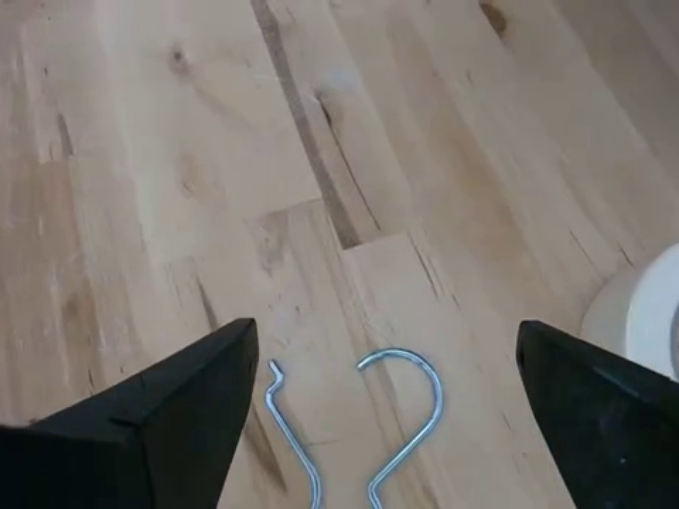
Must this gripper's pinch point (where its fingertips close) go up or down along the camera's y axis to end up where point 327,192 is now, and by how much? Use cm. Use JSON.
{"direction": "up", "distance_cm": 5.0}

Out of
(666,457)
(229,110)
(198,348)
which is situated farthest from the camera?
(229,110)

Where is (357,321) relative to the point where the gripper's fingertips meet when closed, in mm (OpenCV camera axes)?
(-4, 12, 102)

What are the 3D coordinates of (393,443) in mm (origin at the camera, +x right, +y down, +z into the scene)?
(23, 81, 194)

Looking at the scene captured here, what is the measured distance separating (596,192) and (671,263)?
6.4 cm

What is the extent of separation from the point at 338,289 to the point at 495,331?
75mm

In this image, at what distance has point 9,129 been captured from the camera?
0.803 ft

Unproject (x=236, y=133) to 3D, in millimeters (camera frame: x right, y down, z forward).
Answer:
(-55, -65, 245)

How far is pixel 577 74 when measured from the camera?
26.0cm

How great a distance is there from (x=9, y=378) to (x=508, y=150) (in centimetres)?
26.4

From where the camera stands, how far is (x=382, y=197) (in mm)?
233

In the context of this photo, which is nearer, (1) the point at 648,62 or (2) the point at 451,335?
(2) the point at 451,335

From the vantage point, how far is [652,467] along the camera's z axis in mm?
65

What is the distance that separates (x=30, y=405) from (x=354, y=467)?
0.143m

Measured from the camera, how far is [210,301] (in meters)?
0.214

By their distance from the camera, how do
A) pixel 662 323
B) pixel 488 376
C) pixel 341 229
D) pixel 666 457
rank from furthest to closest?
pixel 341 229
pixel 488 376
pixel 662 323
pixel 666 457

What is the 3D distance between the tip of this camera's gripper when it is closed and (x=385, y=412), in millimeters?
102

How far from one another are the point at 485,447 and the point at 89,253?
0.667ft

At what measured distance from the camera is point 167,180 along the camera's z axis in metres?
0.235

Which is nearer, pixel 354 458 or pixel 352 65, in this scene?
pixel 354 458

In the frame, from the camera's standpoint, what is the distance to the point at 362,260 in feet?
0.726

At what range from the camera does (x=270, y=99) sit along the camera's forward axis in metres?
0.252

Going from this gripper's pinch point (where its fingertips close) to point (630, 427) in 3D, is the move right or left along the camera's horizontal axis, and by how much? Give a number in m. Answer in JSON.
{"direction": "right", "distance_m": 0.033}

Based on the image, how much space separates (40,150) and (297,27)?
15.7 cm

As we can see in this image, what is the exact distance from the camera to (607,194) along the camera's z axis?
0.235m

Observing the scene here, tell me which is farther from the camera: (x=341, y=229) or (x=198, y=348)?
(x=341, y=229)

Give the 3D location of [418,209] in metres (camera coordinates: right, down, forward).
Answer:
(0.040, -0.022, 0.230)
